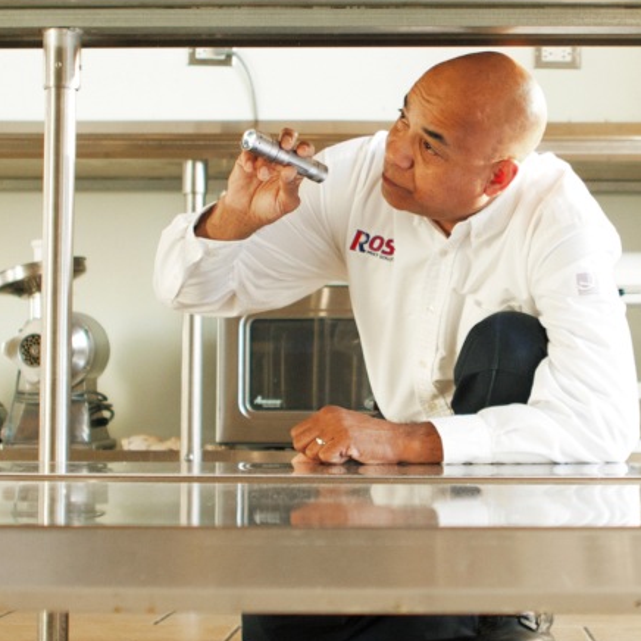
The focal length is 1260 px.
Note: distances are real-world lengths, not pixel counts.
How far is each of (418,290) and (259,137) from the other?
556mm

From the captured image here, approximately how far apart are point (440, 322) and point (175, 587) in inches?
43.4

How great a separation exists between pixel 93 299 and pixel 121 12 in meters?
2.14

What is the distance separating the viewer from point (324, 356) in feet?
9.23

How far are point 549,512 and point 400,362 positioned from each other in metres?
1.10

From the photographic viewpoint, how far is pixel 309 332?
2818 millimetres

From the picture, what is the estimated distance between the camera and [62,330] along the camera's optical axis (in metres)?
1.35

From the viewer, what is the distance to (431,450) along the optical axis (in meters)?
1.34

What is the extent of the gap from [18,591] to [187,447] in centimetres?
200

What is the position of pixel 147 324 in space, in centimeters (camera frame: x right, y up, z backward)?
(-45, -1, -327)

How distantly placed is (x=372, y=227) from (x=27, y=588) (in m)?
1.20

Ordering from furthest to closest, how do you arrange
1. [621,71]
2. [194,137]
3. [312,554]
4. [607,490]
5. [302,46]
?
[621,71] → [194,137] → [302,46] → [607,490] → [312,554]

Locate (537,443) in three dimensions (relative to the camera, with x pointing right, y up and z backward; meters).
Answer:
(0.24, -0.13, -1.37)

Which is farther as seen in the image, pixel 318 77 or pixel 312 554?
pixel 318 77

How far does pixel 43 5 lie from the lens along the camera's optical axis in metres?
1.10

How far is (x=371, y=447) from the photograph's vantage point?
1304 millimetres

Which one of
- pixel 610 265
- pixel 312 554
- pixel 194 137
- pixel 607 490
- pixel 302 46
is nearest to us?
pixel 312 554

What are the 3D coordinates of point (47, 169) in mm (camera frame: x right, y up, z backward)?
(-292, 161, -1366)

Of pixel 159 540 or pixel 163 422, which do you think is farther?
pixel 163 422

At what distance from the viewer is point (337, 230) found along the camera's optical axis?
5.86 ft

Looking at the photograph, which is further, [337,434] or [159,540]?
[337,434]

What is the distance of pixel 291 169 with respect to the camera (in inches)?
51.3

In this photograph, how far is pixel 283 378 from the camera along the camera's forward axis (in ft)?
9.22
